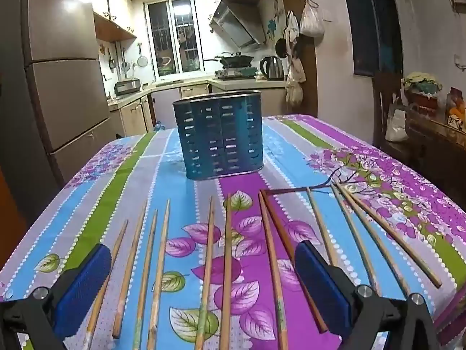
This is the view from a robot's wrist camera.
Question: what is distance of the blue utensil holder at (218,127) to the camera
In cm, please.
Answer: 35.1 centimetres

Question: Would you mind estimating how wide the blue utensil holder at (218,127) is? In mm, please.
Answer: 142 millimetres

